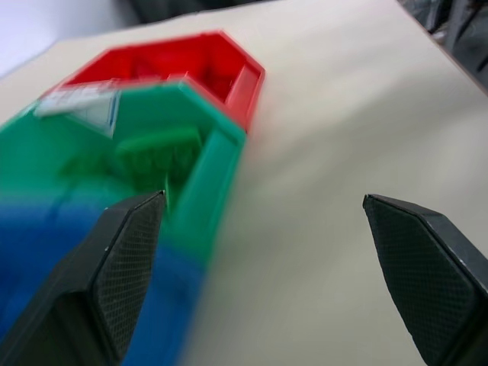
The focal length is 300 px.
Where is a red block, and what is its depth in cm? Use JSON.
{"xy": [209, 60], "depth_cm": 33.0}
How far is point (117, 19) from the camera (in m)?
0.907
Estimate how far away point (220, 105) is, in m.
0.241
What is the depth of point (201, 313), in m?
0.164
